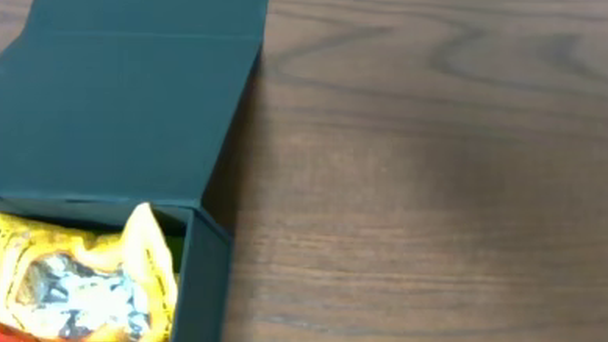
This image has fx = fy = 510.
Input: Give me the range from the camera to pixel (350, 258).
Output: About 34.7 centimeters.
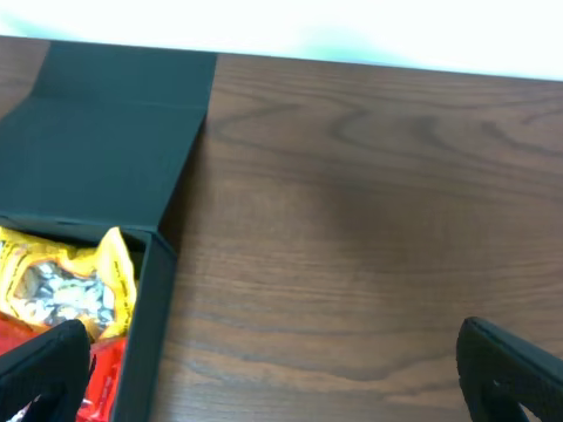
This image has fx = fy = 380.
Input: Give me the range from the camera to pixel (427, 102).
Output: About 42.8 centimeters.
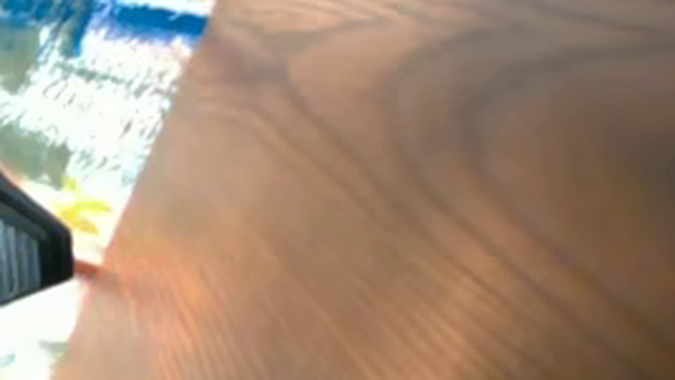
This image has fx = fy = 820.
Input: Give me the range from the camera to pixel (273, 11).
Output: About 67.6 centimeters.
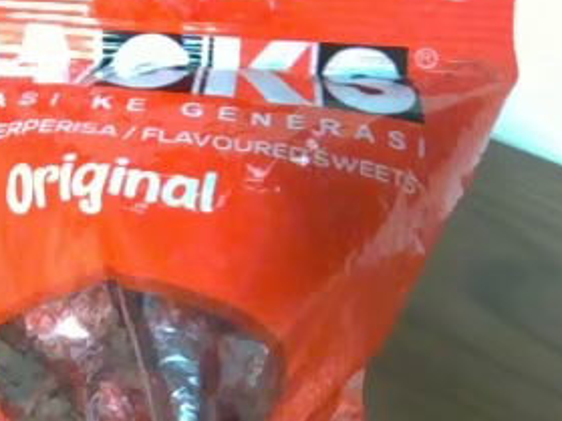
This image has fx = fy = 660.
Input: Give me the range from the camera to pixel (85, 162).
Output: About 11.3 centimeters.
